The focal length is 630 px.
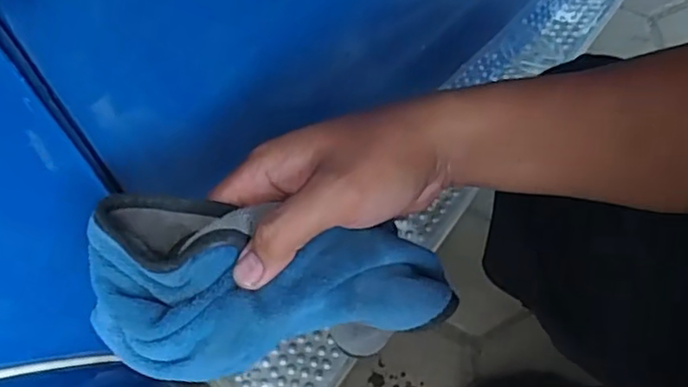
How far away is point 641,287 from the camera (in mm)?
536

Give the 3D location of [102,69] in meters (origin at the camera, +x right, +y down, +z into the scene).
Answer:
(-0.134, -0.068, 0.353)

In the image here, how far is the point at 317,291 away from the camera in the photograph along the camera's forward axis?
32.7cm

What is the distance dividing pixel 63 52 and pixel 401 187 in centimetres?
18.8

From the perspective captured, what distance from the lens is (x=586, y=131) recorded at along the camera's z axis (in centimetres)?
35.9

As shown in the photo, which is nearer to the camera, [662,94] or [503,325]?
[662,94]

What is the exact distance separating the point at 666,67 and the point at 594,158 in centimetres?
7.5

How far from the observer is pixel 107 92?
364mm

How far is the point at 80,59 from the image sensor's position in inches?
13.31

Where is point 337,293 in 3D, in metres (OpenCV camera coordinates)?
(-0.004, 0.052, 0.329)

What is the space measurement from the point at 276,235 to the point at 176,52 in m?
0.145

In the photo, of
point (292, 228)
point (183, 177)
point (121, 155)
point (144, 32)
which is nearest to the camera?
point (292, 228)

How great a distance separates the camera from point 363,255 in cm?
34.0

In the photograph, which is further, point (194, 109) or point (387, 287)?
point (194, 109)

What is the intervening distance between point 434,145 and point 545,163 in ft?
0.250

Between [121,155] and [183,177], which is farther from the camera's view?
[183,177]

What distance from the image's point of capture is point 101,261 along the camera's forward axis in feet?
1.083

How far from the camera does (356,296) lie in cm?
33.1

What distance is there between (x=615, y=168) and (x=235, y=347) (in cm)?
24.1

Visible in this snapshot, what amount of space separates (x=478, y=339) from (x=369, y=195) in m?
0.671

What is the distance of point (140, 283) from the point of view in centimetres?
32.7

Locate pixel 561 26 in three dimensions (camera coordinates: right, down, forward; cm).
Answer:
(33.7, -25.9, 97.4)

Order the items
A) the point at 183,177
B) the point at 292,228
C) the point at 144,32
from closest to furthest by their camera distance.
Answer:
the point at 292,228 → the point at 144,32 → the point at 183,177
